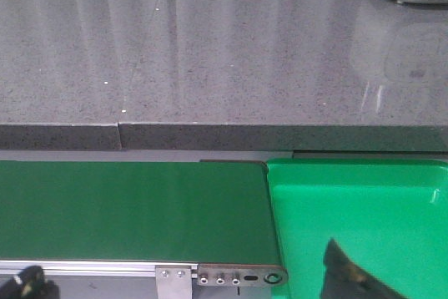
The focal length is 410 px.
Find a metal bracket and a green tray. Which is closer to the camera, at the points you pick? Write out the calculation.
Metal bracket: at (173, 278), depth ≈ 38.5 cm
Green tray: at (384, 209), depth ≈ 51.7 cm
Comparison: 38.5 < 51.7
Closer: metal bracket
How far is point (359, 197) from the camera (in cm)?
53.4
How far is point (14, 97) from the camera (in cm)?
57.6
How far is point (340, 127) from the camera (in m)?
0.50
